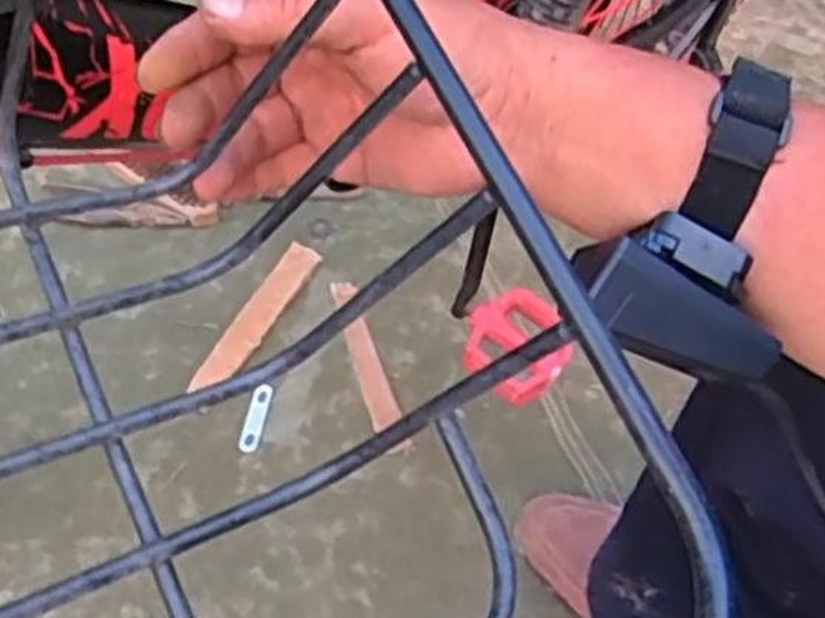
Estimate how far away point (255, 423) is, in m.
0.877
